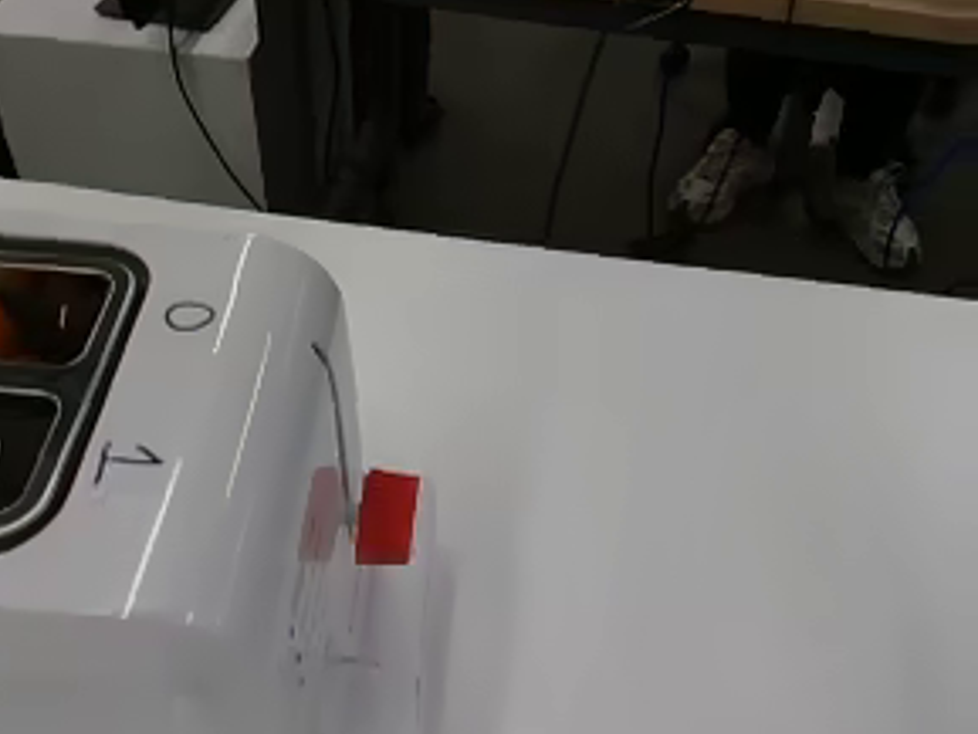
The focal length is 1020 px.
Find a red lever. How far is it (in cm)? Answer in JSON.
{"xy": [387, 519], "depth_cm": 30.6}
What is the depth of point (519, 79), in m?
2.020
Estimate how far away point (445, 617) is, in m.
0.453
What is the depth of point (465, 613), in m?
0.455
